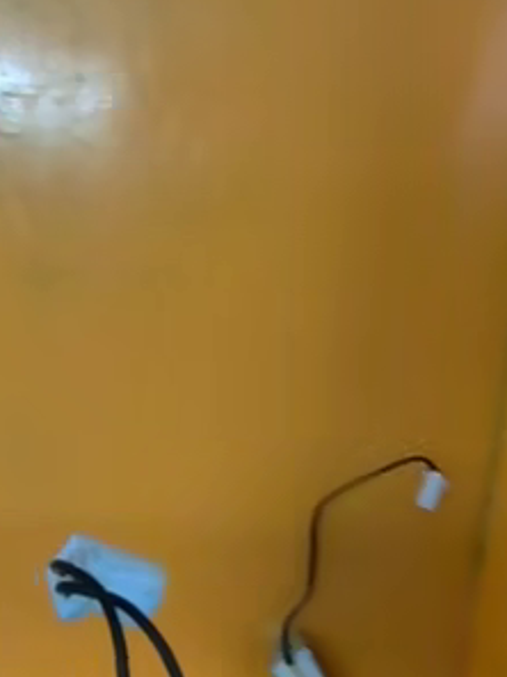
Q: how far the spot at (x=135, y=545) from the spot at (x=396, y=495)
[centimetres] Number only.
A: 6.8
Q: What's the depth of the spot at (x=142, y=545) in this frame, in centimetres? Number only.
A: 22.7
Q: If I drew a straight line from the spot at (x=234, y=339) to the spot at (x=101, y=188), how long would it be, in centimetres? Number only.
A: 4.6
Q: How far into the scene is the spot at (x=101, y=188), counting from the camera, in centimetres? Number only.
A: 20.7
Q: How far away does the spot at (x=234, y=339) sit from the point where this was shot, in centimetres? Number only.
A: 21.6
Q: What's the distance from my viewpoint to the spot at (x=318, y=195), in centimetres? Number only.
A: 21.0
